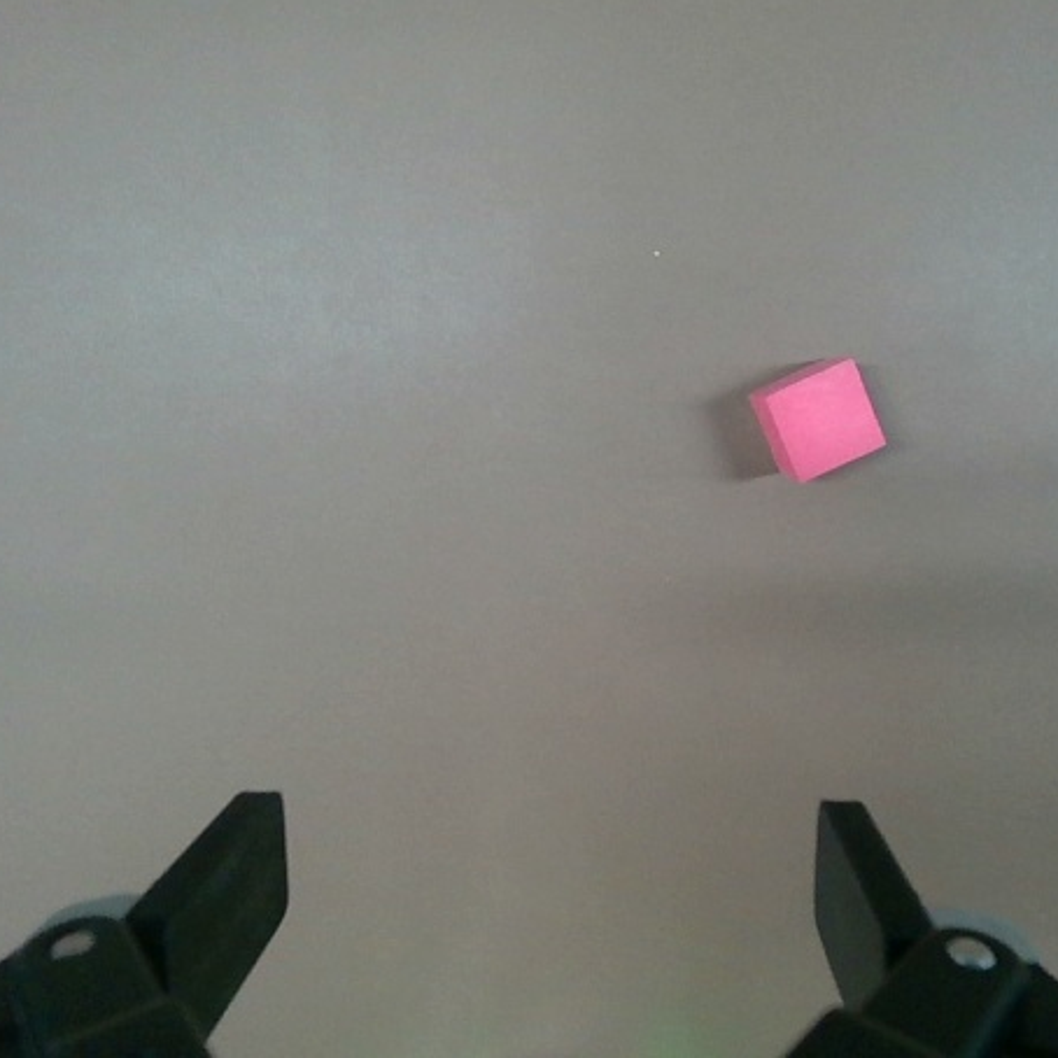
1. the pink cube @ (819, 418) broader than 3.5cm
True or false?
True.
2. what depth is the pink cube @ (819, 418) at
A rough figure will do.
56cm.
